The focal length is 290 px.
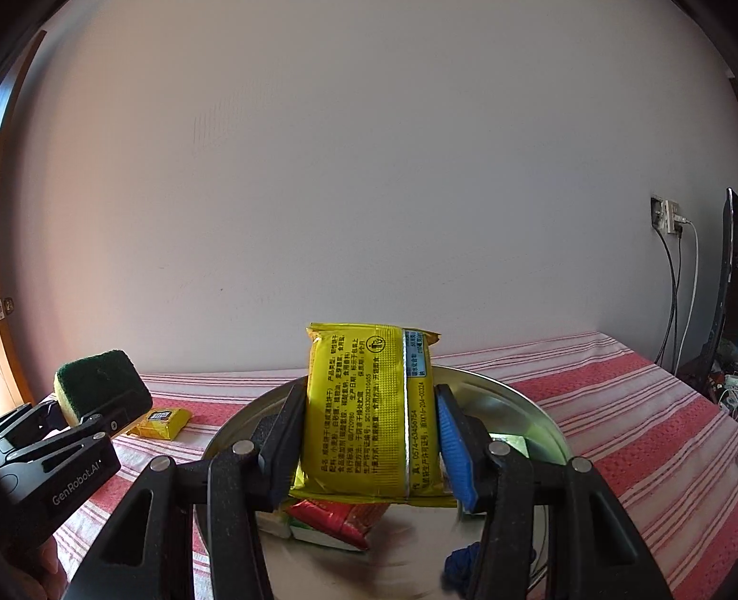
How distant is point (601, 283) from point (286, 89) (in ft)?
2.064

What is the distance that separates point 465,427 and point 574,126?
54.7 cm

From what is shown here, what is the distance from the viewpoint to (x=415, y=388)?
108 mm

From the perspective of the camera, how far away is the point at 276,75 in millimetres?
315

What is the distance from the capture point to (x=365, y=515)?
0.144m

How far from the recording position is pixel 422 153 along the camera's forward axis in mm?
362

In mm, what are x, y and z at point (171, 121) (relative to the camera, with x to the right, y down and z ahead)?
(-312, -290, 319)

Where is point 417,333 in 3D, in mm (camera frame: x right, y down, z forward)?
(21, 14, 124)

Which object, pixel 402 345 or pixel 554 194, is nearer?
pixel 402 345

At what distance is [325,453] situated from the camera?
0.092 meters

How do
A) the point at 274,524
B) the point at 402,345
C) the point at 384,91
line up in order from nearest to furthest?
the point at 402,345
the point at 274,524
the point at 384,91

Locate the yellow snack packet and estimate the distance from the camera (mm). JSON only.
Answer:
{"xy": [371, 411], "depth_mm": 102}

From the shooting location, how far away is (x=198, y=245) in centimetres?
37.9

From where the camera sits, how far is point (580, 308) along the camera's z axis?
439 millimetres

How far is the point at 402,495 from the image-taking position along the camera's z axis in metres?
0.084

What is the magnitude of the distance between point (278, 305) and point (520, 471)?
389mm

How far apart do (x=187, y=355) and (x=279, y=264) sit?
23.1 cm

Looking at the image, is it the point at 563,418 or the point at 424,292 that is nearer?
the point at 563,418
